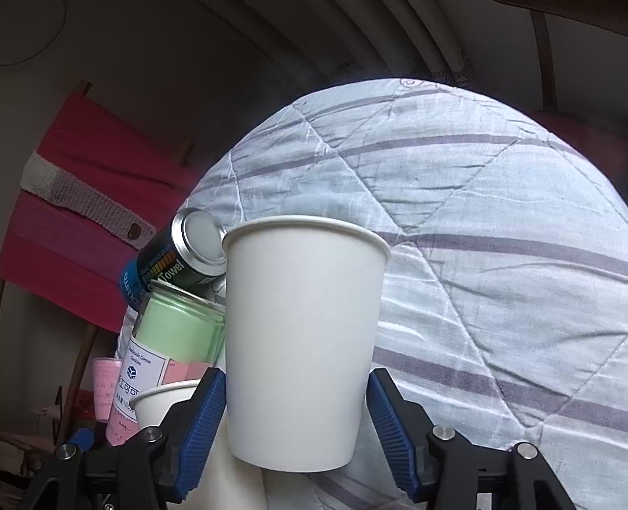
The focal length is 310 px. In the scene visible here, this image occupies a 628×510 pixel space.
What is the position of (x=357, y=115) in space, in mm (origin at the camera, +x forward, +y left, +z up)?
(223, -35, 111)

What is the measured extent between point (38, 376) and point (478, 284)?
185.5 centimetres

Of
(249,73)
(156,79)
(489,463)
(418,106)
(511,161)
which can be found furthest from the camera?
(249,73)

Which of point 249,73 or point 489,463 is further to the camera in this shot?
point 249,73

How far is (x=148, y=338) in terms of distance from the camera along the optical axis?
0.558 ft

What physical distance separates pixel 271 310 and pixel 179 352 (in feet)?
0.362

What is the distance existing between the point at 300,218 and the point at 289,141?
193mm

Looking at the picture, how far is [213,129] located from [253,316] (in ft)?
4.203

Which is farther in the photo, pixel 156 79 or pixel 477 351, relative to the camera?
pixel 156 79

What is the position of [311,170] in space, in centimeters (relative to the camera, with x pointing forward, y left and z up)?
(22.7, 0.2, 6.5)

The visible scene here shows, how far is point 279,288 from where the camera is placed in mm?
100

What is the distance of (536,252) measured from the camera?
0.104 meters

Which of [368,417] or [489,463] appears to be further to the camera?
[368,417]

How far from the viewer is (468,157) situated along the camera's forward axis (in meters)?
0.144

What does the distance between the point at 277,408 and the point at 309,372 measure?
16 millimetres

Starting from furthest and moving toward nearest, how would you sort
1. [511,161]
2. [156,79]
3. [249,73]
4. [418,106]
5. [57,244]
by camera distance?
[249,73], [156,79], [57,244], [418,106], [511,161]

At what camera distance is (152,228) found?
91.7 centimetres

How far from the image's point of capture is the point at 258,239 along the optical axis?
10.5 cm

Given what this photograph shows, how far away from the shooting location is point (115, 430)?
152 millimetres

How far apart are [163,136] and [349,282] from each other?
1265 millimetres

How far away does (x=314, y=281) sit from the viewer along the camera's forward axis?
0.099m

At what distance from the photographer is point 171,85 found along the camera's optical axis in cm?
101.9

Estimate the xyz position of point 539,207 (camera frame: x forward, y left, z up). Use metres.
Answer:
(0.110, -0.101, 0.025)
